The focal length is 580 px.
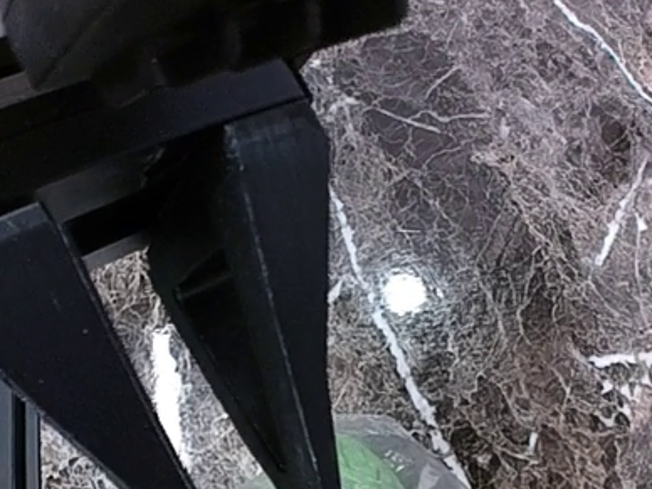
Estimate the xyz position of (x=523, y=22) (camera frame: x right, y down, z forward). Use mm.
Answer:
(144, -160, 381)

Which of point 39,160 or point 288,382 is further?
point 288,382

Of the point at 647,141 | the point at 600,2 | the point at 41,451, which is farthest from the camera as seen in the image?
the point at 600,2

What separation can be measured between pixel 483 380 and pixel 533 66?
21.6 cm

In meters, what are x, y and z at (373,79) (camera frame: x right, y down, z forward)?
(0.032, -0.108, 0.367)

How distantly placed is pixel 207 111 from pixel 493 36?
1.128ft

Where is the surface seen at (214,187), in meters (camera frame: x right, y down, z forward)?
(-0.019, -0.010, 0.096)

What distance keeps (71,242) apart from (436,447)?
226 millimetres

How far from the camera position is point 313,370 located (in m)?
0.100

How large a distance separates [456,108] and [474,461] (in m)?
0.210

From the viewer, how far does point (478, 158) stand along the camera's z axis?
33.0 cm

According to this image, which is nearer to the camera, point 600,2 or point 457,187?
point 457,187

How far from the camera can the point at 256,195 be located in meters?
0.091

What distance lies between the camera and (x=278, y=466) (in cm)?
11.5

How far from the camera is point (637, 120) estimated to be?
33.4cm

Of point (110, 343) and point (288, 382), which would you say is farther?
point (288, 382)

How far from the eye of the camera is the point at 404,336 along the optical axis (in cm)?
28.6

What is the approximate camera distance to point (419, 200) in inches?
12.64

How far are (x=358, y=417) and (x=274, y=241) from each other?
19.5cm

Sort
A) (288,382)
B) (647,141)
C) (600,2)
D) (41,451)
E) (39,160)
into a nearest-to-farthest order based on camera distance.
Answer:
(39,160), (288,382), (41,451), (647,141), (600,2)

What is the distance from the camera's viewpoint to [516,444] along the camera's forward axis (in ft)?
0.834

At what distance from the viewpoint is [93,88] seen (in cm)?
7.9
